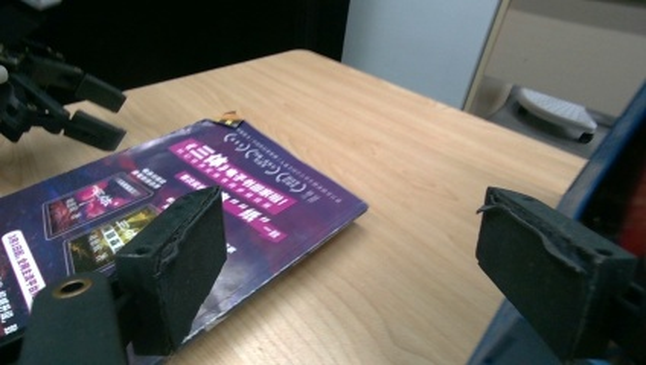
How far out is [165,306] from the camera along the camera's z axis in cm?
6.4

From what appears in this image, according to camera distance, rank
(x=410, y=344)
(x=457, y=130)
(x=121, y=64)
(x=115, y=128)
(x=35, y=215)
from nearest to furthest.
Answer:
(x=410, y=344), (x=35, y=215), (x=115, y=128), (x=457, y=130), (x=121, y=64)

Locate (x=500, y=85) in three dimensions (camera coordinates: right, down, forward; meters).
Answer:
(0.895, -0.483, 1.649)

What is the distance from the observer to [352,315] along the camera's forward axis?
0.21m

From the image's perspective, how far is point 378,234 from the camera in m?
0.27

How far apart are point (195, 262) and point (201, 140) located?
25.3 centimetres

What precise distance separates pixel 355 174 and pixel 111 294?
28.5 cm

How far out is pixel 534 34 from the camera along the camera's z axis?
1.20m

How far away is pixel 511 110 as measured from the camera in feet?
5.96

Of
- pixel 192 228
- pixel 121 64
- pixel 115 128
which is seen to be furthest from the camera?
pixel 121 64

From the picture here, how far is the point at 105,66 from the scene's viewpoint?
1.23m

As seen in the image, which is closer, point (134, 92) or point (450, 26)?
point (134, 92)

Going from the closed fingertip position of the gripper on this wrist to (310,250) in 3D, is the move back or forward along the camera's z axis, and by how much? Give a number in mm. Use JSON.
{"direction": "forward", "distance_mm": 110}

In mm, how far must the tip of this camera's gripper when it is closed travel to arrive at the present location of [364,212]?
154

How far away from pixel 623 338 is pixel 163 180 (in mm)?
278

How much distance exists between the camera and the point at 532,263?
7.3 cm

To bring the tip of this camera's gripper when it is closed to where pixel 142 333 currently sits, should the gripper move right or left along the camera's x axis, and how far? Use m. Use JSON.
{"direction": "left", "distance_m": 0.044}

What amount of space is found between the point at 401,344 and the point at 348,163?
0.623ft

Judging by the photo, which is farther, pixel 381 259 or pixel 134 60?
pixel 134 60

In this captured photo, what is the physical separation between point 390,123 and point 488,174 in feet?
0.43

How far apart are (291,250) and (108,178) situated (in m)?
0.16

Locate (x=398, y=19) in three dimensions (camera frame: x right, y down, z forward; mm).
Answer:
(346, -740, 1492)

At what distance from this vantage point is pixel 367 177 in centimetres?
33.1

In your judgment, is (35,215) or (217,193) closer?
(217,193)

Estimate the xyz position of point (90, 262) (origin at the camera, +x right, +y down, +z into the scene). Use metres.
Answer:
(-0.144, 0.050, 0.205)

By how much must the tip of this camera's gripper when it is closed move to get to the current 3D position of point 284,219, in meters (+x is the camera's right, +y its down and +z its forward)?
(-0.036, 0.021, 0.129)

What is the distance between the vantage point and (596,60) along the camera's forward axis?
3.629ft
